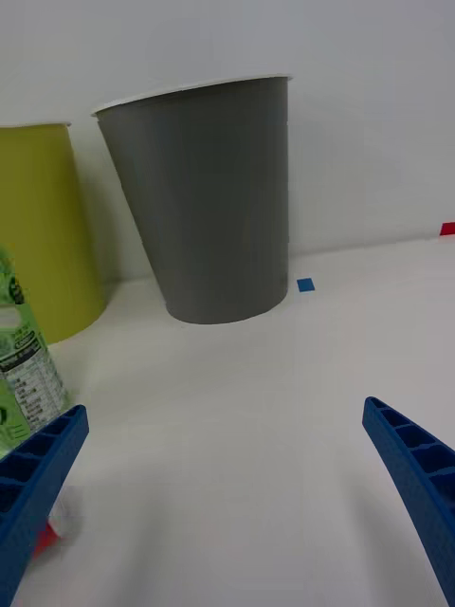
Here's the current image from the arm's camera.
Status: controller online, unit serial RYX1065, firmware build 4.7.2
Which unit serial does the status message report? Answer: Unit serial RYX1065
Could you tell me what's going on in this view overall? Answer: Two tapered bins, one dark gray and one yellow, stand against a white wall on a white surface. A green labelled package and a partly hidden red and white item are at the left, and two blue gripper fingers reach in from the sides. Small blue and red marks can be seen toward the right.
Is the spot at pixel <188, 251> or is the spot at pixel <340, 363> the farther one from the camera? Answer: The spot at pixel <188, 251>.
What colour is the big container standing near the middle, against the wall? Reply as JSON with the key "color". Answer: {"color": "gray"}
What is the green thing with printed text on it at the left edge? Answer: It looks like a packaged product with a printed label, partly out of view.
